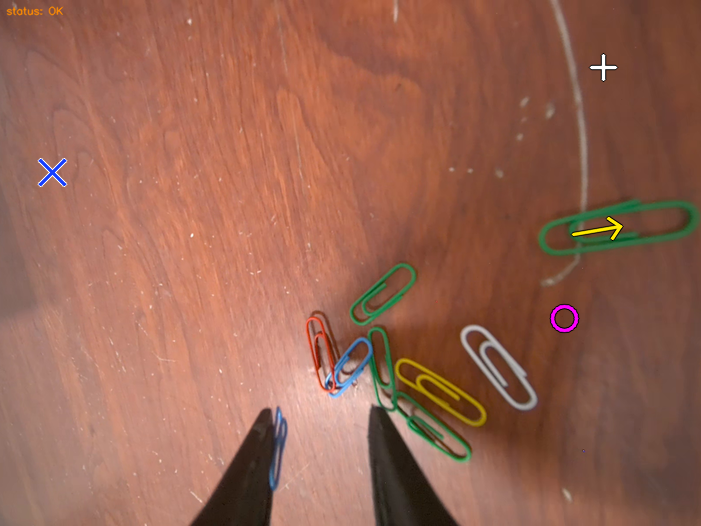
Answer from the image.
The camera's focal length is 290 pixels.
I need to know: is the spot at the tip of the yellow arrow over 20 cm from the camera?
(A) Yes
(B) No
(B)

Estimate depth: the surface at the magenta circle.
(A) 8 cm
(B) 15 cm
(A)

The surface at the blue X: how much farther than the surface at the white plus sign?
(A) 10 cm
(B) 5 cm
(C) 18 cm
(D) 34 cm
(A)

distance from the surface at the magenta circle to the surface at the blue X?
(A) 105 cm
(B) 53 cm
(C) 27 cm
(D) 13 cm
(C)

